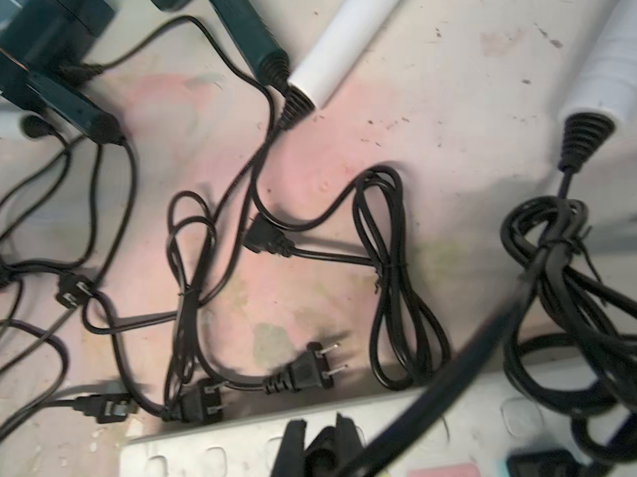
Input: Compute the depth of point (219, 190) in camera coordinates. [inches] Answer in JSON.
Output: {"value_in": 11.6}
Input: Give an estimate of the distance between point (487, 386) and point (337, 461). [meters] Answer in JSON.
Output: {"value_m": 0.124}
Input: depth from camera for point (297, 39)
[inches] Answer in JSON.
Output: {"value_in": 12.4}
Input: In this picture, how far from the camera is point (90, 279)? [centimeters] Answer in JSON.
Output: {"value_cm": 31.6}
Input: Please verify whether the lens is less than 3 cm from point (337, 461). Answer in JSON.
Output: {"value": false}
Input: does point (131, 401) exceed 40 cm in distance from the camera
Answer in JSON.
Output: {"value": false}
